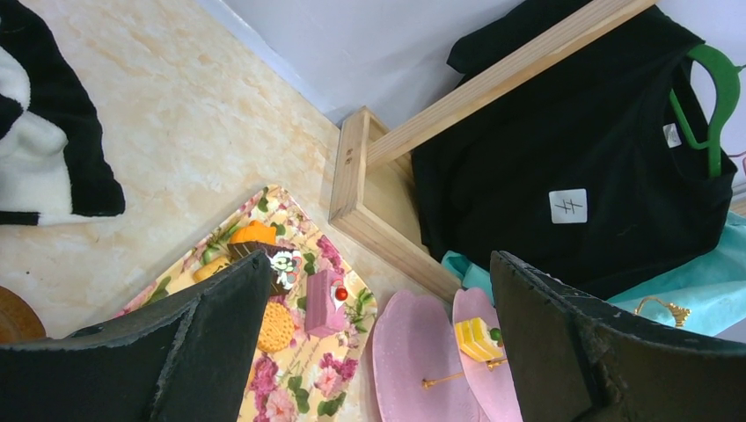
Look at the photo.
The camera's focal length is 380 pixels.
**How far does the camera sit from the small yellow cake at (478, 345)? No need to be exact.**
Maybe 0.42 meters.

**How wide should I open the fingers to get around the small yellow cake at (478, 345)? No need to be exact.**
0.04 meters, roughly.

